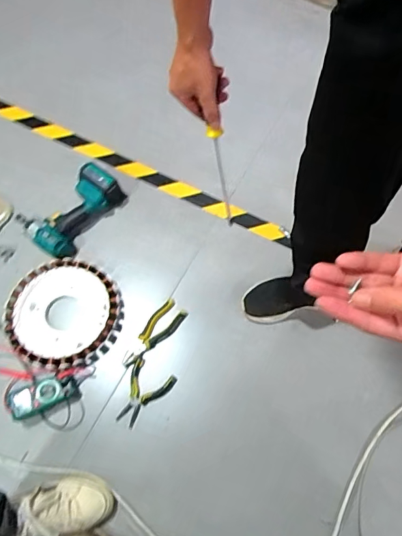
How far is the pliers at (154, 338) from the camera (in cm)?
105.1
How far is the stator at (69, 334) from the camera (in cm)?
105.8
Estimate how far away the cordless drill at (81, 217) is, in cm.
113.6
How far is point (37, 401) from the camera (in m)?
0.953
